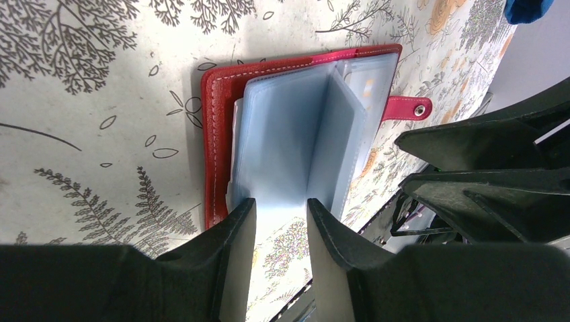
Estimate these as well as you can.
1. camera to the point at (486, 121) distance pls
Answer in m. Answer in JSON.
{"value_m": 0.194}
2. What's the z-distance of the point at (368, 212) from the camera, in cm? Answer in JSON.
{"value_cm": 34.3}
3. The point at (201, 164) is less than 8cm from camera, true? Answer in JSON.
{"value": false}
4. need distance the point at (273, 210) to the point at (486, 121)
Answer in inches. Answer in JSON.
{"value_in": 6.1}
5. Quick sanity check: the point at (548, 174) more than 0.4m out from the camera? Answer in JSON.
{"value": false}
